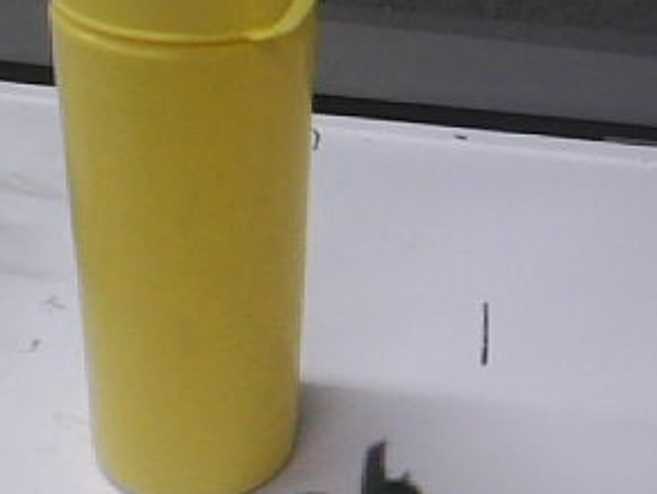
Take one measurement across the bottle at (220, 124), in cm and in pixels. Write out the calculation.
Actual size ≈ 5.9 cm
Endpoints: (63, 107), (309, 134)
Size in pixels = √((309 − 63)² + (134 − 107)²) = 247 px
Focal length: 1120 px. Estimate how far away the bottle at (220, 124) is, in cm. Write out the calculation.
Depth = focal length × actual size ÷ size in pixels = 1120 × 5.9 ÷ 247 = 26.8 cm
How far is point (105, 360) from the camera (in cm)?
30.1
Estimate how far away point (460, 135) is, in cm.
53.3
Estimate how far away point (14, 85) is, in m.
0.552
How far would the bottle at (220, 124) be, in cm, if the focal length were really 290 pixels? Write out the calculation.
Depth = focal length × actual size ÷ size in pixels = 290 × 5.9 ÷ 247 = 6.9 cm
